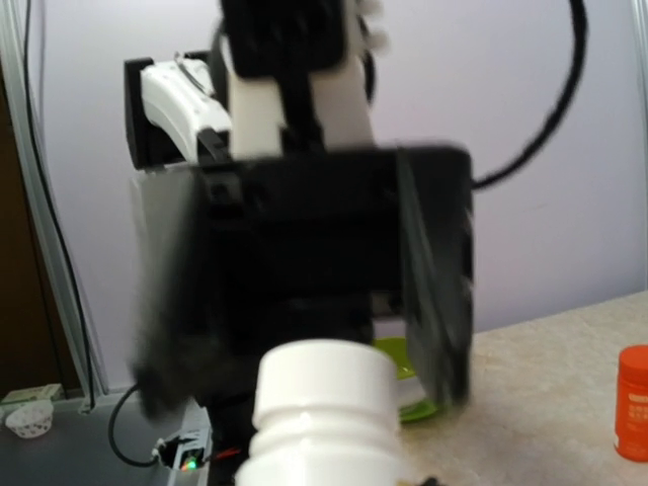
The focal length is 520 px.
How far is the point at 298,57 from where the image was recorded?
0.492 ft

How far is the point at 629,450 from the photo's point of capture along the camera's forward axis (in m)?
0.445

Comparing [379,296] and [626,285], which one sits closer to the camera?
[379,296]

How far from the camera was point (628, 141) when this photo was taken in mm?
839

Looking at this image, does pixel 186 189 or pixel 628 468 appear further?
pixel 628 468

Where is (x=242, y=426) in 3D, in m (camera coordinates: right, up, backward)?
(-0.090, -0.215, -0.585)

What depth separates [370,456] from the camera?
3.09 inches

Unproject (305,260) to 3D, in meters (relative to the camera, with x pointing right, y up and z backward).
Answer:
(-0.004, -0.006, -0.167)

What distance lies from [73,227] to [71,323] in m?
0.150

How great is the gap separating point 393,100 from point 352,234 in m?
0.654

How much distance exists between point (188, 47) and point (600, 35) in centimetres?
68.7

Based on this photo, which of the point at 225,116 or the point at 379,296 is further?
the point at 225,116

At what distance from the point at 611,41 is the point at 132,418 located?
99.6 centimetres

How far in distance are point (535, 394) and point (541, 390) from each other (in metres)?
0.012

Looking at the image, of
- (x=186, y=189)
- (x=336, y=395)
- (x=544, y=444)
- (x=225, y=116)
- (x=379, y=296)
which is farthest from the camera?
(x=544, y=444)

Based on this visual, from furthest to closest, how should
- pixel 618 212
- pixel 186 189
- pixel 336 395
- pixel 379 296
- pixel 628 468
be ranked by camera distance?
pixel 618 212, pixel 628 468, pixel 379 296, pixel 186 189, pixel 336 395

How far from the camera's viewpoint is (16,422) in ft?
2.173

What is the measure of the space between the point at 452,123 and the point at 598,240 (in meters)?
0.359

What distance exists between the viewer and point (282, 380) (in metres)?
0.089

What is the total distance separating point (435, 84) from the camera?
2.544ft

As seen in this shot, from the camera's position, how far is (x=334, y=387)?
8.6 cm

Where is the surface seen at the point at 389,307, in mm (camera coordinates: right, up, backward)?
(24, -22, -177)

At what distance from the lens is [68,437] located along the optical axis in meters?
0.661
